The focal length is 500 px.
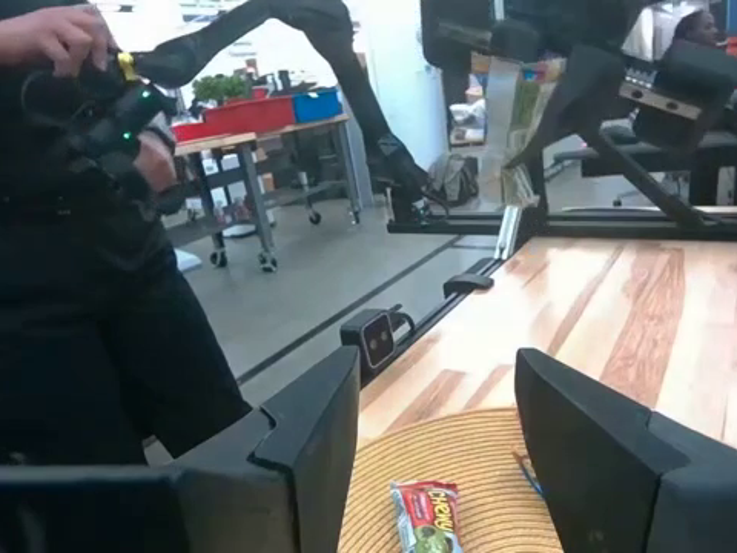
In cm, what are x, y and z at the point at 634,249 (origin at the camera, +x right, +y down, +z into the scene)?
(36.6, -3.7, 66.6)

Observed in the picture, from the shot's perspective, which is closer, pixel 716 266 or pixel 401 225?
pixel 716 266

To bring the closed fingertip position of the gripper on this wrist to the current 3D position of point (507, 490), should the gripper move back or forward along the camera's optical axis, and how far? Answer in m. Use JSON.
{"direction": "forward", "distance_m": 0.196}

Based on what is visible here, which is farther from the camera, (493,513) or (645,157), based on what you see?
(645,157)

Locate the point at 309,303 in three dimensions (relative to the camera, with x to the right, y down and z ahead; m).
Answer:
(-0.355, 0.165, 3.071)

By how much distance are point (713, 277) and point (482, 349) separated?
29.7 centimetres

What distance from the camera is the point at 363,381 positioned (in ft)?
1.501

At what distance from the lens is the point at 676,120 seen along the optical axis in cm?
27.9

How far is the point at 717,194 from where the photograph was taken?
40.54 inches

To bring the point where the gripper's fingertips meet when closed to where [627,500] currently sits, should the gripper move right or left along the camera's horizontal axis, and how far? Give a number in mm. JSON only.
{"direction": "right", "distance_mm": 18}

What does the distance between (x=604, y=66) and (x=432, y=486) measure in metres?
0.259

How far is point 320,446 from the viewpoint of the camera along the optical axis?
7.1 centimetres

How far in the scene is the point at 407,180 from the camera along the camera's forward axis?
0.913 meters

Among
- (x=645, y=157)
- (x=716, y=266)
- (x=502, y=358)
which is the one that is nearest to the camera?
(x=502, y=358)

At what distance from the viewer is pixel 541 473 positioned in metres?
0.090

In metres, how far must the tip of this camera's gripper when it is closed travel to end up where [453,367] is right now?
0.367

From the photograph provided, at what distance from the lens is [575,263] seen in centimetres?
65.6

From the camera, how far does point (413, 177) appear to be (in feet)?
2.994

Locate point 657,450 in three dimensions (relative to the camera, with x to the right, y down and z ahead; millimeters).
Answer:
(37, 22, 61)

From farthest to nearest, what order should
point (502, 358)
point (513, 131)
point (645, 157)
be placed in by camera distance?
1. point (645, 157)
2. point (502, 358)
3. point (513, 131)

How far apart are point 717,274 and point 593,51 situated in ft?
1.360

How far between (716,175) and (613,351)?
0.827 meters

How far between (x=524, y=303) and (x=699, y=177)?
2.516 ft

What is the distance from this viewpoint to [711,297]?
19.82 inches

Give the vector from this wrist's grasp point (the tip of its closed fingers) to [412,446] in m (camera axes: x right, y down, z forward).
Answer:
(0.016, 0.103, 0.251)

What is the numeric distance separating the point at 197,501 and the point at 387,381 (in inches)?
16.93
